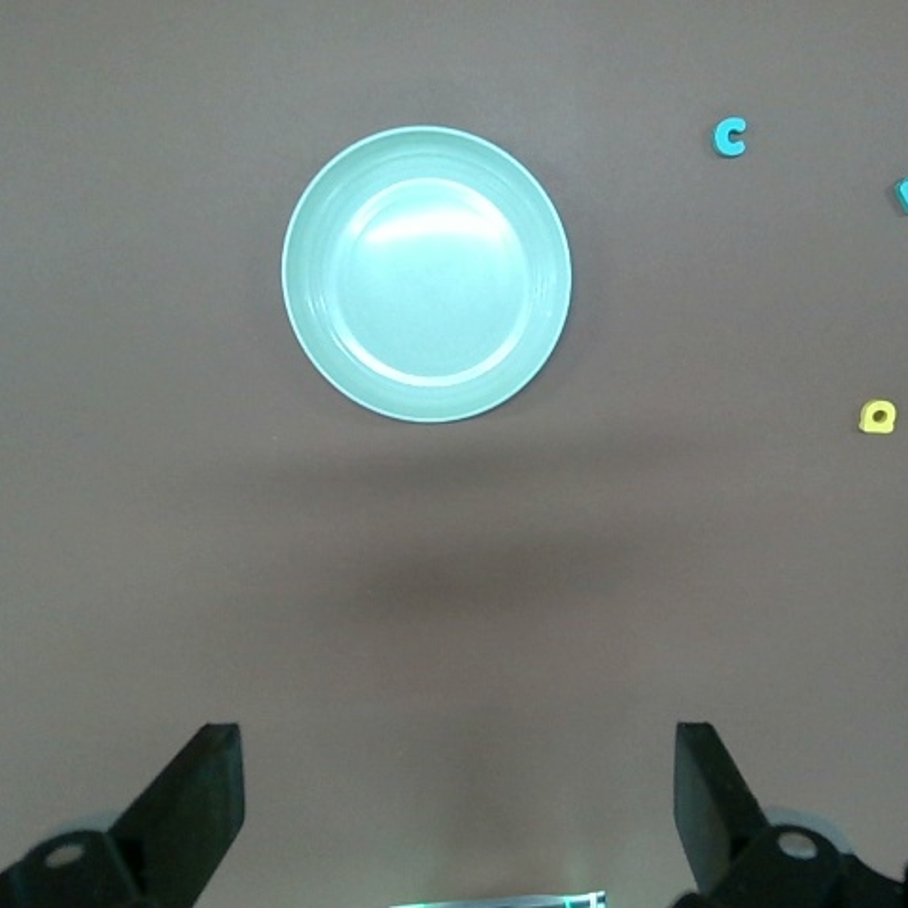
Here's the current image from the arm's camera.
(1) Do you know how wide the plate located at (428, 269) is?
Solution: 196 mm
